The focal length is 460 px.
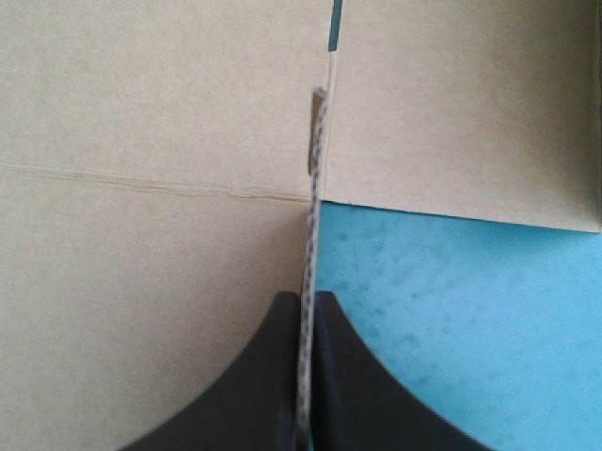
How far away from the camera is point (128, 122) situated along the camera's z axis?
0.182 m

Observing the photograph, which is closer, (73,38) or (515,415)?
(515,415)

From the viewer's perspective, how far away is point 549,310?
0.534 feet

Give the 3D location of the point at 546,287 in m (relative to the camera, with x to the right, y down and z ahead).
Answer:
(0.087, 0.029, 0.165)

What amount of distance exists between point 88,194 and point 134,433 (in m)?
0.086

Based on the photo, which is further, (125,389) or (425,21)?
(425,21)

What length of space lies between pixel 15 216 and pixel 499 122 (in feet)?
0.609

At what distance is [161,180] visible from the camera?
6.95 inches

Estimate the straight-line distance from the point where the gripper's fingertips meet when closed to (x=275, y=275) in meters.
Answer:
0.047

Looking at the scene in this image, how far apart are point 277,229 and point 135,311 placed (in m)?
0.058

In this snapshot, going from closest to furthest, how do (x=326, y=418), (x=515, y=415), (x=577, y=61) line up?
(x=326, y=418), (x=515, y=415), (x=577, y=61)

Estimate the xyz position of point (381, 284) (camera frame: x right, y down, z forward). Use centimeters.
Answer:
(2.9, 2.9, 16.6)

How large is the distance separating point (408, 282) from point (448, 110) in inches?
2.70

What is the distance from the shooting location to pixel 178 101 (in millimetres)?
184

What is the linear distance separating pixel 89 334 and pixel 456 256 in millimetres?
133

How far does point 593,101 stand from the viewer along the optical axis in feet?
0.591

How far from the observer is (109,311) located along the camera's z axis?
16.6 centimetres

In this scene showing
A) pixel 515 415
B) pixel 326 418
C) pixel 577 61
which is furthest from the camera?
pixel 577 61

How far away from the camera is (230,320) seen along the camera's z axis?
0.540ft

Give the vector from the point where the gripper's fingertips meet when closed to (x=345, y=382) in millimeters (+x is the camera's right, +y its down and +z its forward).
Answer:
(6, -2, -44)

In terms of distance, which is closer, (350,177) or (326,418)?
(326,418)

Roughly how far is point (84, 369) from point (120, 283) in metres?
0.031

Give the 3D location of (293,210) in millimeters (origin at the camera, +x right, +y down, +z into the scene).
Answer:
(-2, 3, 173)

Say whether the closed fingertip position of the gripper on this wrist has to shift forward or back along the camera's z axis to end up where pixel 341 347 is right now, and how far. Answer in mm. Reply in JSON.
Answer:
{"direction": "back", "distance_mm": 32}

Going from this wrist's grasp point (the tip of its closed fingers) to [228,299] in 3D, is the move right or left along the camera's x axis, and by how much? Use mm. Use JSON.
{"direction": "left", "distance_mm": 27}

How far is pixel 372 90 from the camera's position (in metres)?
0.183

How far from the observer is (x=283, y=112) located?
7.16 inches
